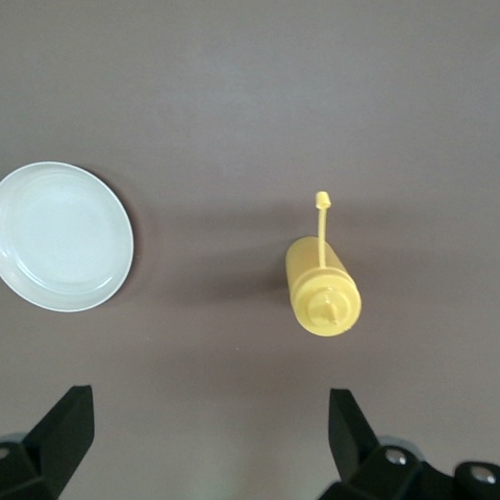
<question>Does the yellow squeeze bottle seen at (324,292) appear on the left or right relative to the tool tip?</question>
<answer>Right.</answer>
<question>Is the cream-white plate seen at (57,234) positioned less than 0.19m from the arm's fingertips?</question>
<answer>No.</answer>
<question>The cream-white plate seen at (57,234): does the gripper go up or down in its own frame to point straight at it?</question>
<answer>Up.</answer>
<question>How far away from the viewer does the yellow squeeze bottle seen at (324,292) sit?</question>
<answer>0.363m.</answer>
